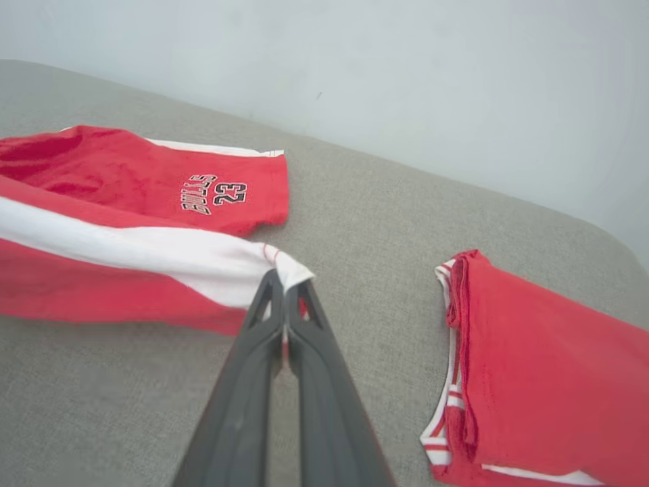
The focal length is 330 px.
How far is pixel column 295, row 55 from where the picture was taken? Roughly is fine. Roughly 55 cm.
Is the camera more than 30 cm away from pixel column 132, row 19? Yes.
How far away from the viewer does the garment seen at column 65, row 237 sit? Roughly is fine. Roughly 14 cm.
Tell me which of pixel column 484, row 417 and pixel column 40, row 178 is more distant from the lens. Pixel column 40, row 178.
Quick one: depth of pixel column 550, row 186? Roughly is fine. Roughly 58 cm.
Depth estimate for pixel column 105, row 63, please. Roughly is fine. Roughly 63 cm.
